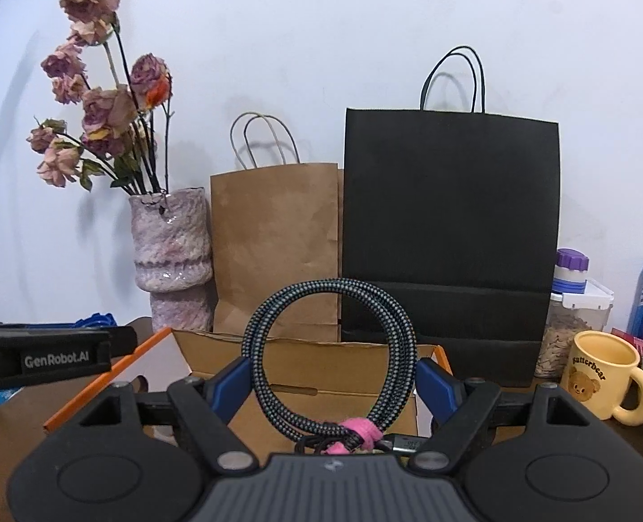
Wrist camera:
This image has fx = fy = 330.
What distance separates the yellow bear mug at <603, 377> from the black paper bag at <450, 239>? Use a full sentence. The actual distance between the yellow bear mug at <603, 377> and the black paper bag at <450, 239> is close to 242 mm.
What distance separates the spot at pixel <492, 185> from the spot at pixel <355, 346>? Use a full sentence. The actual distance between the spot at pixel <492, 185> and the spot at pixel <355, 346> is close to 233 mm.
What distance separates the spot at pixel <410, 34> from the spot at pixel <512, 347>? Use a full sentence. The actual distance between the spot at pixel <410, 34> and the spot at pixel <512, 347> is close to 458 mm.
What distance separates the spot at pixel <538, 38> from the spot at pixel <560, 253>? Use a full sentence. The actual distance between the spot at pixel <538, 38> and the spot at pixel <560, 253> is close to 340 mm.
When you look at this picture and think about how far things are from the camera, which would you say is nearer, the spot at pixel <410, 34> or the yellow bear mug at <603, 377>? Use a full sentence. Measured from the camera, the closer of the spot at pixel <410, 34> and the yellow bear mug at <603, 377> is the yellow bear mug at <603, 377>.
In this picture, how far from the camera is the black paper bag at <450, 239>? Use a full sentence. The image puts the black paper bag at <450, 239> at a depth of 350 mm.
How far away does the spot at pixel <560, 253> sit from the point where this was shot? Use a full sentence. In camera coordinates, the spot at pixel <560, 253> has a depth of 333 mm.
